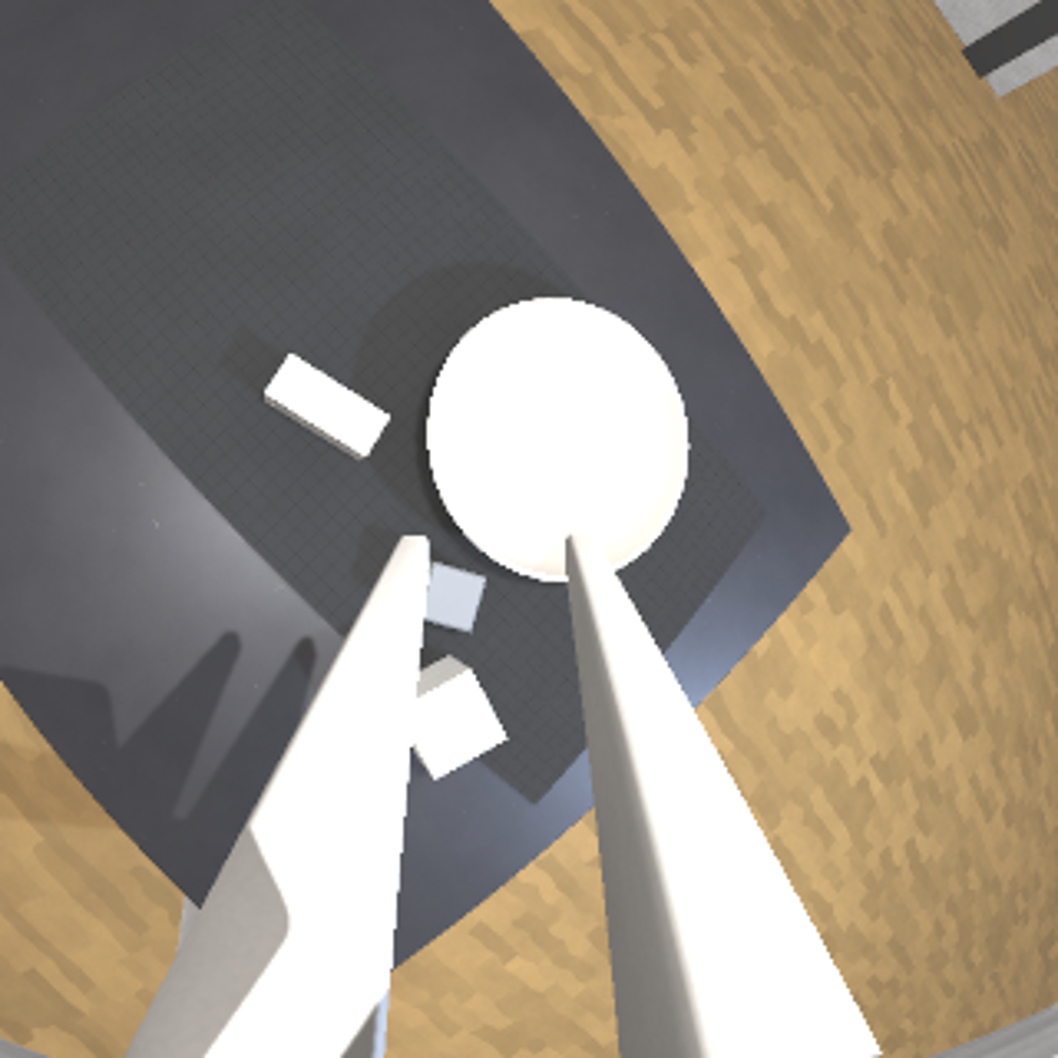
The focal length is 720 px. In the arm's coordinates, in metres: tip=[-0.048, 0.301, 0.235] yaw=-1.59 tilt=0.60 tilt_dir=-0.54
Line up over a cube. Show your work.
Cube: pixel (451, 719)
Spot straight below the gripper: (323, 532)
Offset right in the image ≈ 0.062 m
Offset up in the image ≈ -0.099 m
Image right, in the arm's axes = (cos(yaw), sin(yaw)) = (cos(-1.59), sin(-1.59)) = (-0.019, -1.000)
Image up, in the arm's axes = (-sin(yaw), cos(yaw)) = (1.000, -0.019)
Move = offset right × image right + offset up × image up = 0.062 × (-0.019, -1.000) + (-0.099) × (1.000, -0.019) = (-0.100, -0.060) m
New position = tip + move = (-0.048, 0.301) + (-0.100, -0.060) = (-0.148, 0.241) m
Distance to move = √((-0.100)² + (-0.060)²) = 0.117 m
Already lined up (within 0.02 m)? 0.117 ≥ 0.02, so no
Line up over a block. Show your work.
Block: pixel (325, 408)
Spot straight below the gripper: (323, 532)
Offset right in the image ≈ -0.001 m
Offset up in the image ≈ 0.067 m
Image right, in the arm's axes = (cos(yaw), sin(yaw)) = (cos(-1.59), sin(-1.59)) = (-0.019, -1.000)
Image up, in the arm's axes = (-sin(yaw), cos(yaw)) = (1.000, -0.019)
Move = offset right × image right + offset up × image up = -0.001 × (-0.019, -1.000) + 0.067 × (1.000, -0.019) = (0.067, 0.000) m
New position = tip + move = (-0.048, 0.301) + (0.067, 0.000) = (0.019, 0.301) m
Distance to move = √(0.067² + 0.000²) = 0.067 m
Already lined up (within 0.02 m)? 0.067 ≥ 0.02, so no
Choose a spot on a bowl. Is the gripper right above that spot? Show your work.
Bowl: pixel (557, 434)
Spot straight below the gripper: (323, 532)
Offset right in the image ≈ 0.142 m
Offset up in the image ≈ 0.060 m
Image right, in the arm's axes = (cos(yaw), sin(yaw)) = (cos(-1.59), sin(-1.59)) = (-0.019, -1.000)
Image up, in the arm's axes = (-sin(yaw), cos(yaw)) = (1.000, -0.019)
Move = offset right × image right + offset up × image up = 0.142 × (-0.019, -1.000) + 0.060 × (1.000, -0.019) = (0.057, -0.143) m
New position = tip + move = (-0.048, 0.301) + (0.057, -0.143) = (0.009, 0.158) m
Distance to move = √(0.057² + (-0.143)²) = 0.154 m
Lined up (within 0.02 m)? 0.154 ≥ 0.02, so no
